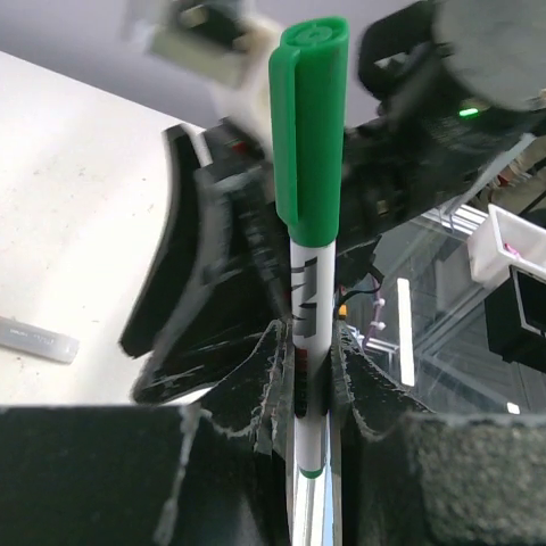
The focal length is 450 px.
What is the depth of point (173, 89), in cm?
68.7
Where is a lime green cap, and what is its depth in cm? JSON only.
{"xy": [307, 67], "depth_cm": 7.3}
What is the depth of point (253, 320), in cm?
20.3
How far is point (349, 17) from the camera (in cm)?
59.7
